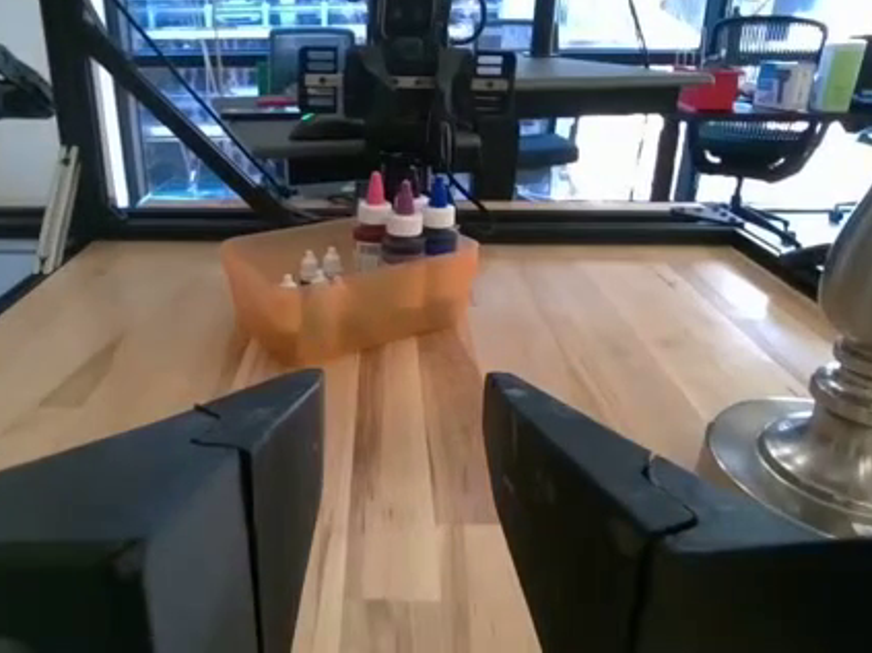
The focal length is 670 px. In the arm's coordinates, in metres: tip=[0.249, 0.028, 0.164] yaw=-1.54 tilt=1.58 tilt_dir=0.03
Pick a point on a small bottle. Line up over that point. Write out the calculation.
Small bottle: at (403, 244)
Where the gripper would land: below the picture
Gap right in the picture ≈ 0.029 m
Gap up in the picture ≈ 0.408 m
Picture right, in the arm's axes = (cos(yaw), sin(yaw)) = (cos(-1.54), sin(-1.54)) = (0.031, -1.000)
Picture up, in the arm's axes = (-sin(yaw), cos(yaw)) = (1.000, 0.031)
Move = gap right * picture right + gap up * picture up = 0.029 * (0.031, -1.000) + 0.408 * (1.000, 0.031) = (0.409, -0.016) m
Goal = tip + move = (0.249, 0.028) + (0.409, -0.016) = (0.658, 0.012) m
Distance to move = sqrt(0.409^2 + (-0.016)^2) = 0.409 m
Lined up already (within 0.02 m)? 0.409 >= 0.02, so no
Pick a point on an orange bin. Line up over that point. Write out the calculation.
Orange bin: at (388, 303)
Where the gripper would land: below the picture
Gap right in the picture ≈ 0.016 m
Gap up in the picture ≈ 0.381 m
Picture right, in the arm's axes = (cos(yaw), sin(yaw)) = (cos(-1.54), sin(-1.54)) = (0.031, -1.000)
Picture up, in the arm's axes = (-sin(yaw), cos(yaw)) = (1.000, 0.031)
Move = gap right * picture right + gap up * picture up = 0.016 * (0.031, -1.000) + 0.381 * (1.000, 0.031) = (0.381, -0.004) m
Goal = tip + move = (0.249, 0.028) + (0.381, -0.004) = (0.630, 0.024) m
Distance to move = sqrt(0.381^2 + (-0.004)^2) = 0.381 m
Lined up already (within 0.02 m)? 0.381 >= 0.02, so no
